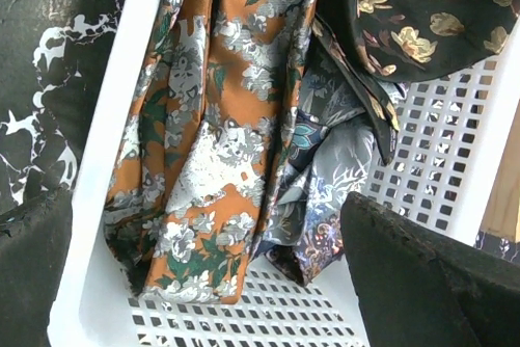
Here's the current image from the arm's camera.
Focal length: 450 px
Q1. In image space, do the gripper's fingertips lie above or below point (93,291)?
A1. above

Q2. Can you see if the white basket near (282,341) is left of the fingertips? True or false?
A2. false

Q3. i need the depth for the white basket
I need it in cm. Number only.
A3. 26.9

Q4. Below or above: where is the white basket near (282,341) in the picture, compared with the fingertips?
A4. below

